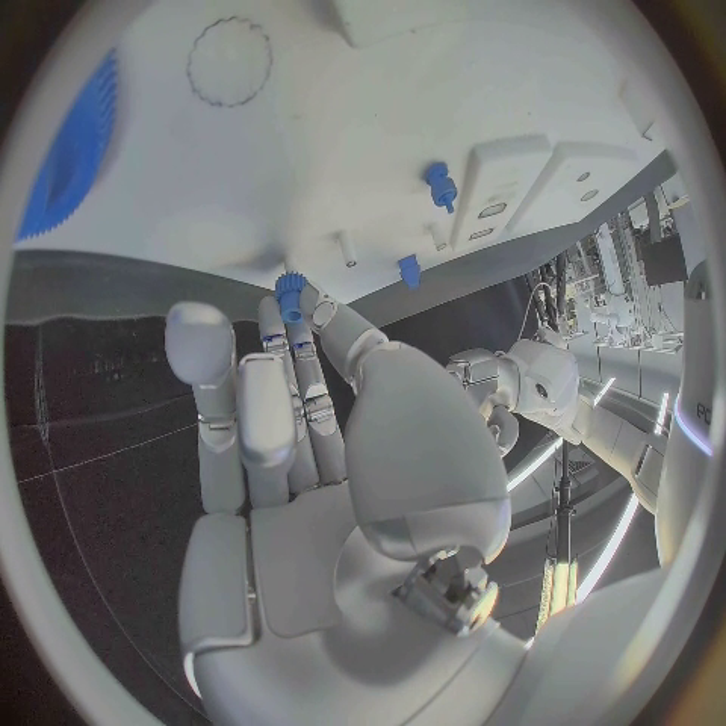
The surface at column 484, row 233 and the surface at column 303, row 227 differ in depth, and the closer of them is the surface at column 303, row 227.
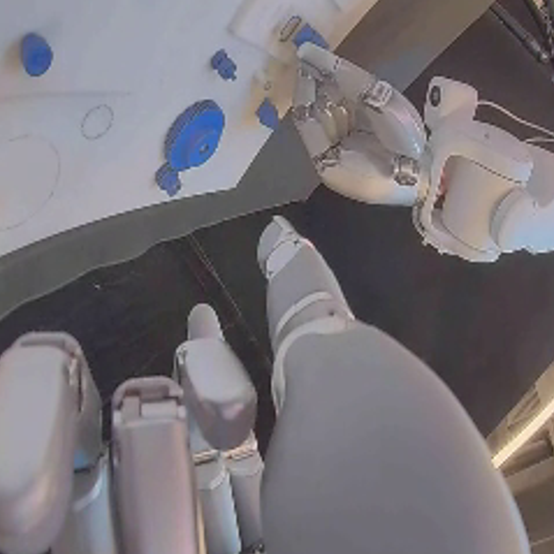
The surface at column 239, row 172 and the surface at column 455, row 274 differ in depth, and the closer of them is the surface at column 239, row 172.
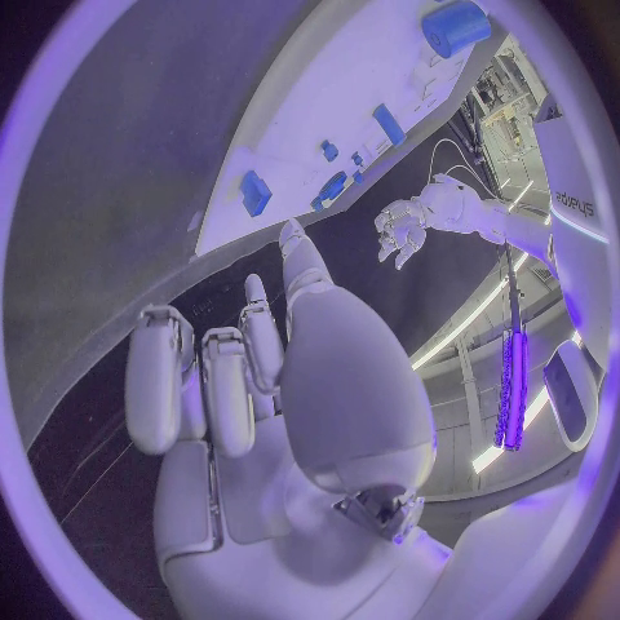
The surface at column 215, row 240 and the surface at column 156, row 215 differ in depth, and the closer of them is the surface at column 156, row 215.
